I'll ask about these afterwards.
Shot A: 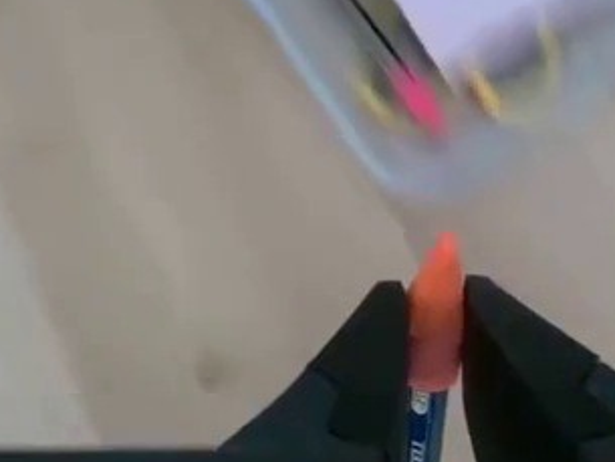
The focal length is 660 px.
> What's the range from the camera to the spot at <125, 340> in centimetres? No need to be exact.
27 cm.
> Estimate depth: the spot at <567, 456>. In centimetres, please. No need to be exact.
6 cm.
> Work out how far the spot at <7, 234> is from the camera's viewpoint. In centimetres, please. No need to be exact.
28 cm.
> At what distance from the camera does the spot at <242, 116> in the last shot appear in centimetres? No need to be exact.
26 cm.
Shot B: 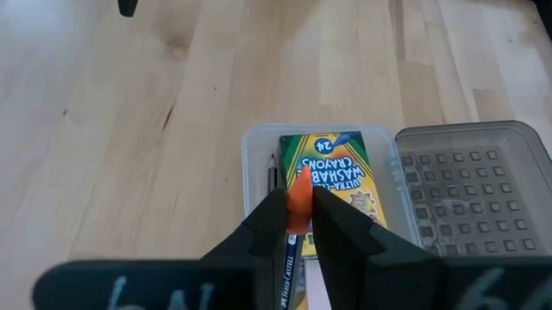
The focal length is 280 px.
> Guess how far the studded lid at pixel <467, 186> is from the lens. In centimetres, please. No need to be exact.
27 cm.
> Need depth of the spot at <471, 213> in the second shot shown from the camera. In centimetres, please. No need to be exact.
26 cm.
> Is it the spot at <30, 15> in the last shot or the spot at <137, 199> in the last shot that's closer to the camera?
The spot at <137, 199> in the last shot.
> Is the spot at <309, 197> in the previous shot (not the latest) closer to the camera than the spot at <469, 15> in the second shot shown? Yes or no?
Yes.
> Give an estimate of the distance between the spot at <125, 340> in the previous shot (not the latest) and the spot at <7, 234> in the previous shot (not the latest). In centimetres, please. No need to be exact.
7 cm.
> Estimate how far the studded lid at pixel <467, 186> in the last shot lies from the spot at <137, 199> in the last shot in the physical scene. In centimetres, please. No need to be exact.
31 cm.
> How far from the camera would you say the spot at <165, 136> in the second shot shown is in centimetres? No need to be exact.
26 cm.
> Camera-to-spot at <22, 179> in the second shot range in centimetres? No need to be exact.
22 cm.
